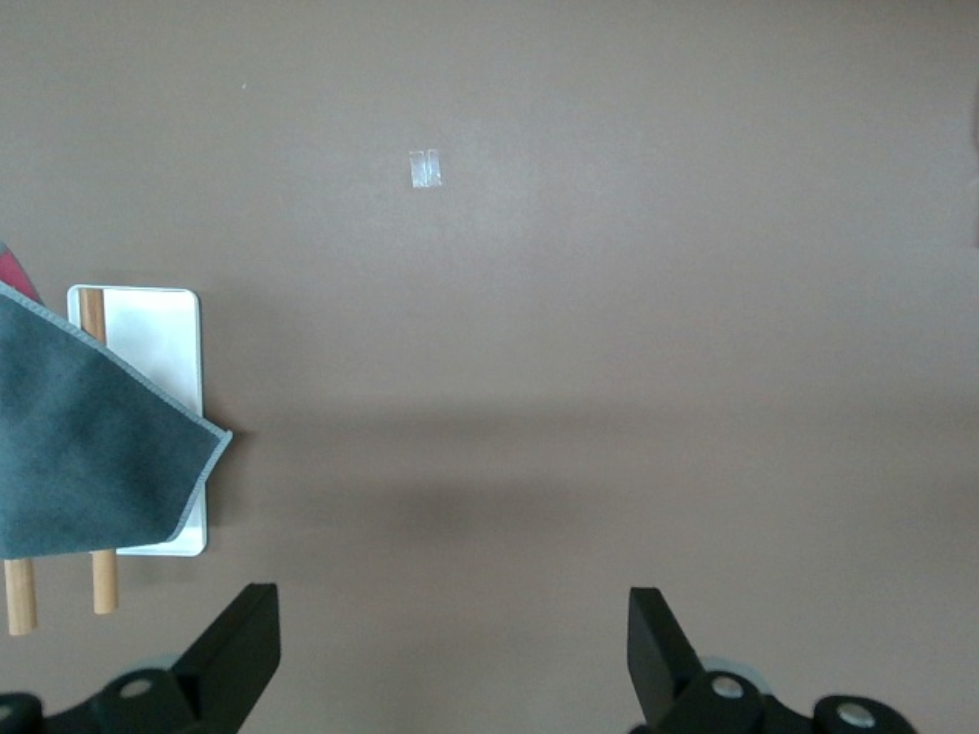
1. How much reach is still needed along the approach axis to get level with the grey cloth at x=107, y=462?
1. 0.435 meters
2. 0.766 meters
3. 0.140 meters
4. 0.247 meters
4.
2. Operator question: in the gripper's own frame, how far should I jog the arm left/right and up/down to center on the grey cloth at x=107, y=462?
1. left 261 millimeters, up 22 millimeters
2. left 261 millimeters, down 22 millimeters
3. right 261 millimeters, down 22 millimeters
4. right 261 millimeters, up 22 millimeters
2.
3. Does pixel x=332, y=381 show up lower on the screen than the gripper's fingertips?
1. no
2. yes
1.
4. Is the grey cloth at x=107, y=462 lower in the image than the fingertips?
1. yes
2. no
2.
